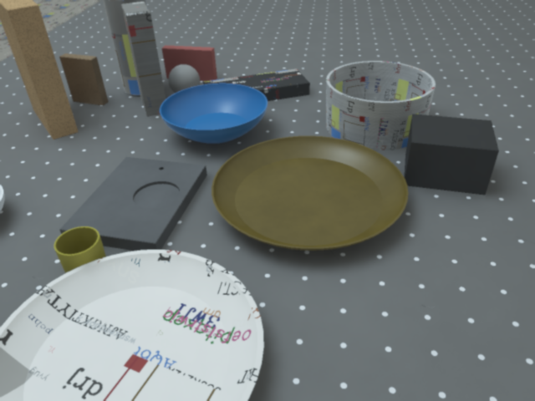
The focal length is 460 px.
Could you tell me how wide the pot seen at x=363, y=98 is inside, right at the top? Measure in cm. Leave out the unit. 11.4
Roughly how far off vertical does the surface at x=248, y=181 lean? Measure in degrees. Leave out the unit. 89
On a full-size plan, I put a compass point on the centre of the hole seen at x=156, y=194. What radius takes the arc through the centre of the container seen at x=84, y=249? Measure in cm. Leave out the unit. 9.4
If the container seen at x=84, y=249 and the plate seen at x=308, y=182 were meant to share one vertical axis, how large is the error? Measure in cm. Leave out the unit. 20.4
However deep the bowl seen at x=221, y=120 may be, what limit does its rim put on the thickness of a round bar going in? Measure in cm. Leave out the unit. 12.2
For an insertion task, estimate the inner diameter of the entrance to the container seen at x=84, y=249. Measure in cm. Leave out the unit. 3.1
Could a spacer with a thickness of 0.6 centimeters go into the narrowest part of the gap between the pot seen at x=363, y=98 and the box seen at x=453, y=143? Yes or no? yes
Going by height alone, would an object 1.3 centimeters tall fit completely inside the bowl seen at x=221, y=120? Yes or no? yes
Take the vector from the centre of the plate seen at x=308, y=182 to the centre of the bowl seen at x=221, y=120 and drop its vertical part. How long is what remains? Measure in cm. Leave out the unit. 17.2
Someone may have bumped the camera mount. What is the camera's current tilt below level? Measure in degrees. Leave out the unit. 37
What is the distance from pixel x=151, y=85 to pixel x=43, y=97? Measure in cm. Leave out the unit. 12.4
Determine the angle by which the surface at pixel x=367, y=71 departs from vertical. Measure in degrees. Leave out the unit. 2
